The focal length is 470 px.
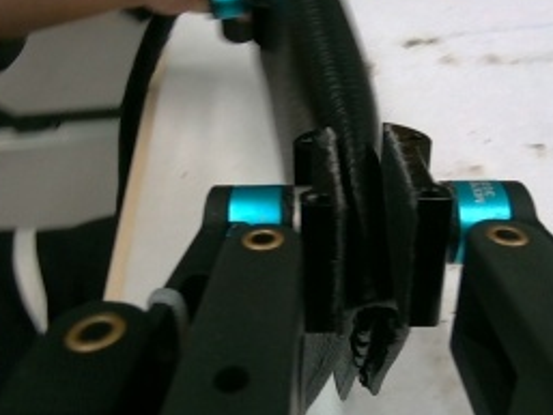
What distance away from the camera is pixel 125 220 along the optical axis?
0.287 meters

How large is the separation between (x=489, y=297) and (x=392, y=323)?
0.039 m

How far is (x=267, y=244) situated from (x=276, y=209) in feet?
0.052

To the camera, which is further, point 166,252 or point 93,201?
point 93,201

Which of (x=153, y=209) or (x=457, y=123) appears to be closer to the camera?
(x=153, y=209)

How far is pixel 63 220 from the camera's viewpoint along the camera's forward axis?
4.086 ft

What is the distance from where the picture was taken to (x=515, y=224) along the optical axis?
2.96 inches

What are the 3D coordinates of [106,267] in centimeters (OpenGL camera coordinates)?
(-12.7, -4.5, -36.8)

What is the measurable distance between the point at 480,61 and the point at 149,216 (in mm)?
291

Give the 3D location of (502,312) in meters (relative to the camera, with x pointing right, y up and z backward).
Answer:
(0.031, -0.014, -0.061)

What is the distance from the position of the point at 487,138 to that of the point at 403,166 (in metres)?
0.242

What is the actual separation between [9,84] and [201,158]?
5.787 ft

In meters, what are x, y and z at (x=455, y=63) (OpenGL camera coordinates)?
(0.150, 0.121, -0.377)

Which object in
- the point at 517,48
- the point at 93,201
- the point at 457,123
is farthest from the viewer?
the point at 93,201

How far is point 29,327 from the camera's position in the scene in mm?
324

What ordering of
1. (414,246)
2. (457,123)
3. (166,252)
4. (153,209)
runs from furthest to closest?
(457,123) → (153,209) → (166,252) → (414,246)

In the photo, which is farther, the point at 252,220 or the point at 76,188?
the point at 76,188

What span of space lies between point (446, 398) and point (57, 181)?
136.0 cm

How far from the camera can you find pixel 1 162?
1.453 m

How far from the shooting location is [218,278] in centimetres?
6.7

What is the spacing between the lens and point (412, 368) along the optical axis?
0.200 metres

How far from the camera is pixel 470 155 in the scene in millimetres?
292

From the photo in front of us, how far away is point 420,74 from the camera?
369 mm
